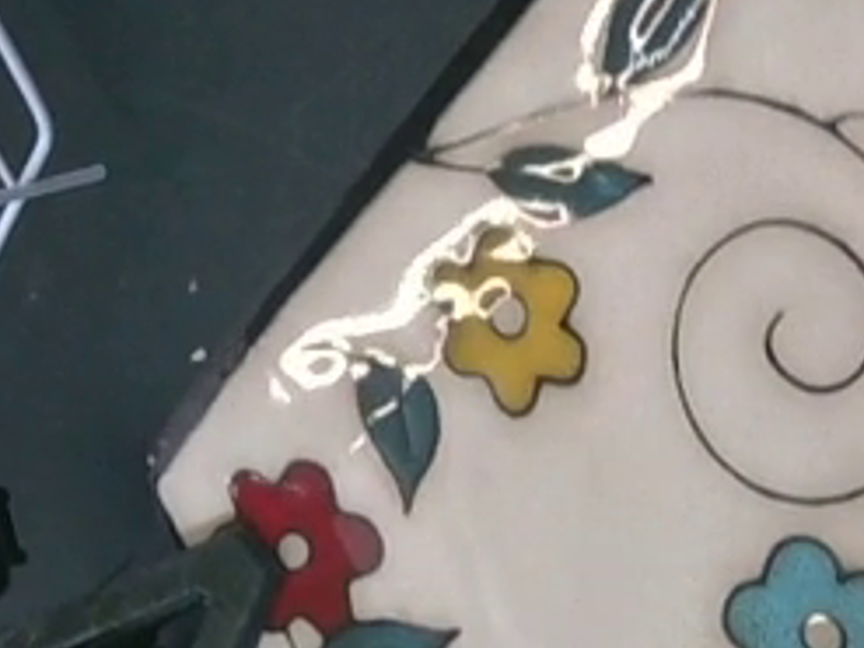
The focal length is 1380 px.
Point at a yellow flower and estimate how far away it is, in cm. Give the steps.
Pixel: (505, 299)
Edge pixels: (460, 268), (571, 379)
Span in pixels = sqrt((571 - 460)^2 + (379 - 268)^2) = 157 px
Real span: about 3.0 cm
Depth = focal length * real span / span in pixels = 1380 * 3.0 / 157 = 26.4 cm
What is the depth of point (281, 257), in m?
0.328
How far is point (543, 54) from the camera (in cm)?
23.8
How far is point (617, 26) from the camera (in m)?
0.228
